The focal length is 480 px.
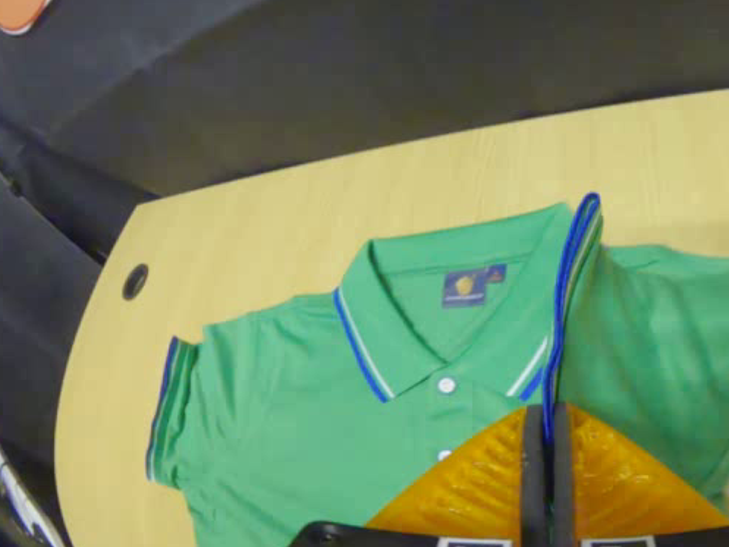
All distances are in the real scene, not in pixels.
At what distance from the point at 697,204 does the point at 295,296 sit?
0.969 ft

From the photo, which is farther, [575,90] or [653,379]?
[575,90]

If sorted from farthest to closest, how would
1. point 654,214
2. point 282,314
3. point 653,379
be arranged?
point 282,314, point 654,214, point 653,379

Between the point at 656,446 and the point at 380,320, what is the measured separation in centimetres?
18.4

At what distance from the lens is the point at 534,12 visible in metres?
0.247

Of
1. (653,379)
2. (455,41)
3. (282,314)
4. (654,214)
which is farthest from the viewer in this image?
(282,314)

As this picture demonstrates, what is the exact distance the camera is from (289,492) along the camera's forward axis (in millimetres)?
276

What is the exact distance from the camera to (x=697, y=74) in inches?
9.64

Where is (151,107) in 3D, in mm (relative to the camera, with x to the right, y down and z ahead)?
(-245, -177, 441)

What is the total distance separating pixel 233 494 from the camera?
0.304 meters

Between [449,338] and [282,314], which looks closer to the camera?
[449,338]

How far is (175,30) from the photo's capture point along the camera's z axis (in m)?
0.342

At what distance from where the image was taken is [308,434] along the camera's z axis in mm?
293

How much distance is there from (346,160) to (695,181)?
0.308 m

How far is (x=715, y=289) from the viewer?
199mm

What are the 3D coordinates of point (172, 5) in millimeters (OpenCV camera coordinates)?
(-191, -233, 318)

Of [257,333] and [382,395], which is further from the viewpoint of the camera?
[257,333]

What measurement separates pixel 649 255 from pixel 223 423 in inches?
13.01

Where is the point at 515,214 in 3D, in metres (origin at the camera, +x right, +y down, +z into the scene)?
(0.101, -0.044, 0.301)

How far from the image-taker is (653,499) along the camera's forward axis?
0.079m

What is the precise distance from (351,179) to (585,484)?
0.363 m

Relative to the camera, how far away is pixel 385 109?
37.4cm

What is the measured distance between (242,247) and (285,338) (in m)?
0.144
